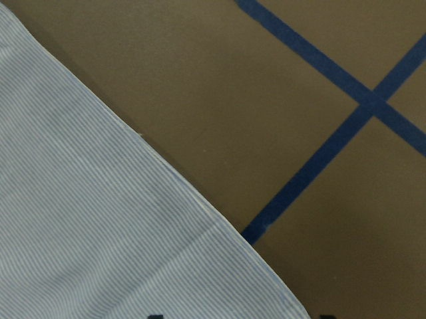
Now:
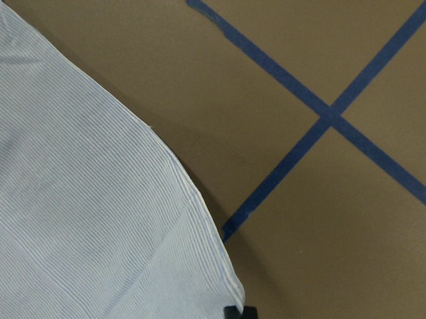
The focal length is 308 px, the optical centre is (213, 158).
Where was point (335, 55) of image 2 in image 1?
[378, 28]
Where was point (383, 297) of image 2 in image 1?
out of view
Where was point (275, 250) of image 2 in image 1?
[302, 275]
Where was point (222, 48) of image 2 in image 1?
[236, 21]
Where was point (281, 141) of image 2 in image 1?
[310, 134]
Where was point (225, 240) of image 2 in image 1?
hidden
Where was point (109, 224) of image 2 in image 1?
[89, 237]
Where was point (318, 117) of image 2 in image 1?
[357, 104]
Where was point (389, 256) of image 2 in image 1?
out of view
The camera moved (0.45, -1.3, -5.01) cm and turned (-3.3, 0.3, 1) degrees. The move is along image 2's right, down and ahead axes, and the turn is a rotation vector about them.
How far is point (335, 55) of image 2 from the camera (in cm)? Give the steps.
Same point in image 1: (378, 28)
Lens distortion: small
Without the rotation = (378, 28) rotated by (3.3, -0.3, -1) degrees = (378, 4)
Shift in y = 4 - 55 = -51 px
Pixels from centre = 4 - 158 = -154 px
Depth = (focal length * move down - pixels from centre * move ahead) / shift = (308 * (-1.3) - (-154) * (-5.01)) / (-51) = (-400.4 - 771.54) / (-51) = -1171.94 / (-51) = 23.0 cm
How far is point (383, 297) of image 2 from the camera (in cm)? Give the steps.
Same point in image 1: out of view, so can't triangulate
Depth ~ 22.1 cm
